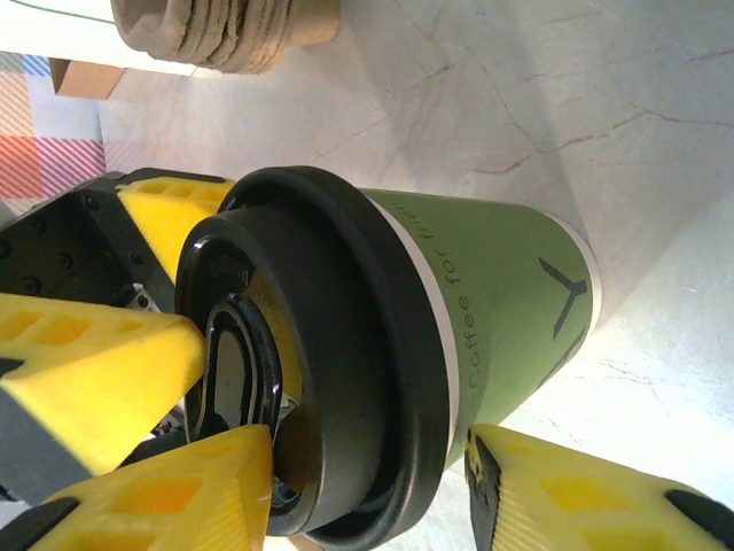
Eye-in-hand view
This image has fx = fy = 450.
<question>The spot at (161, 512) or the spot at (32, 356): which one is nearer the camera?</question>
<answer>the spot at (161, 512)</answer>
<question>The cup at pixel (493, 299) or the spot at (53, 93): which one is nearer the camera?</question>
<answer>the cup at pixel (493, 299)</answer>
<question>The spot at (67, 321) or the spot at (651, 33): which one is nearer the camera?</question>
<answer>the spot at (67, 321)</answer>
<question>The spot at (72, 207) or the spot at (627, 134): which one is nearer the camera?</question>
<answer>the spot at (627, 134)</answer>
